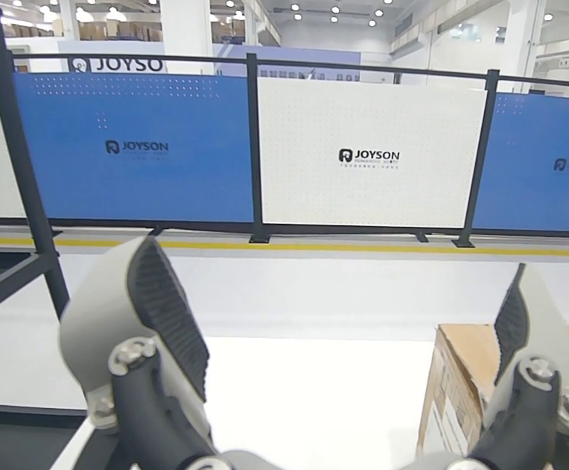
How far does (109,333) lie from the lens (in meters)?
0.089

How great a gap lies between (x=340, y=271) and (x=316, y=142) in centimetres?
83.7

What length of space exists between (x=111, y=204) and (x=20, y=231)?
2.032 feet

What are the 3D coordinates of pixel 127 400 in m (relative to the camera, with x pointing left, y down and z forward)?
(0.033, 0.034, 0.077)

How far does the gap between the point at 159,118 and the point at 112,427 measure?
2.453m

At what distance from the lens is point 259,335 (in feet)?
5.118

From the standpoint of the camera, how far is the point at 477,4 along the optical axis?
202.71 inches

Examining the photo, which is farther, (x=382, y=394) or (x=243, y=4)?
(x=243, y=4)

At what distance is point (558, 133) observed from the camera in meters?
2.059

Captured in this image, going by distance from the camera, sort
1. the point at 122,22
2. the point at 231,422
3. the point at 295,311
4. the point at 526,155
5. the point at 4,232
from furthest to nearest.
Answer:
1. the point at 122,22
2. the point at 4,232
3. the point at 526,155
4. the point at 295,311
5. the point at 231,422

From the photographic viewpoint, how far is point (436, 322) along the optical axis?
63.31 inches

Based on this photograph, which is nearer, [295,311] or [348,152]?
[295,311]

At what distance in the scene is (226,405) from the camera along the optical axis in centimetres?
43.0

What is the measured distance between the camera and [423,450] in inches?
12.48

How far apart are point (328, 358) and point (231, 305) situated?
1.342m

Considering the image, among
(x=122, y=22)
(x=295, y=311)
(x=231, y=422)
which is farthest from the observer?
(x=122, y=22)

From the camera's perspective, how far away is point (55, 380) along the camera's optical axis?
50.23 inches

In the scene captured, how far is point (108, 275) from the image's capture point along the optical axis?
9.7cm

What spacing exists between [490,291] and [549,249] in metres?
0.913

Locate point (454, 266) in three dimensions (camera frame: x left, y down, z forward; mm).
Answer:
(-1077, 200, 2135)

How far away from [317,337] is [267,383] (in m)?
1.120

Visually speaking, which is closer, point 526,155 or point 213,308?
point 213,308

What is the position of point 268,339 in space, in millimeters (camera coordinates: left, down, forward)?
(24, 158, 539)
